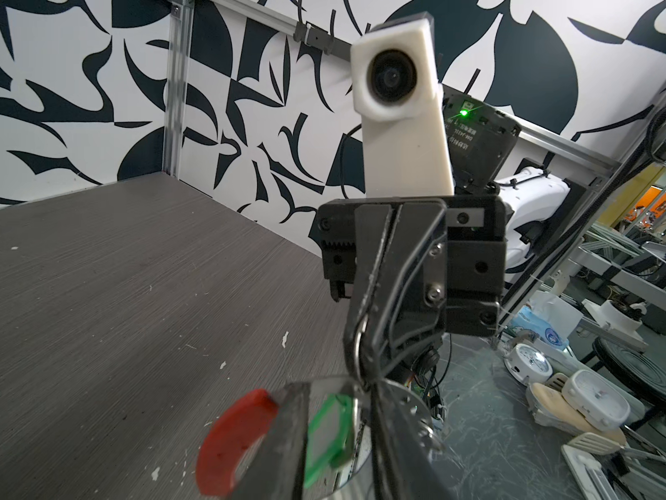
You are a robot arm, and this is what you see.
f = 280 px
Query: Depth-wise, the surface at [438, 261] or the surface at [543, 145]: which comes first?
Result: surface at [438, 261]
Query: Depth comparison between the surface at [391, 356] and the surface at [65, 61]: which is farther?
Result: surface at [65, 61]
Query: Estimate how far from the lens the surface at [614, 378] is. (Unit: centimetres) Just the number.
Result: 127.2
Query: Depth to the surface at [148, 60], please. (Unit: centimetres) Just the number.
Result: 67.3
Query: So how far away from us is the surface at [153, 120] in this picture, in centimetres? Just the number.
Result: 75.3
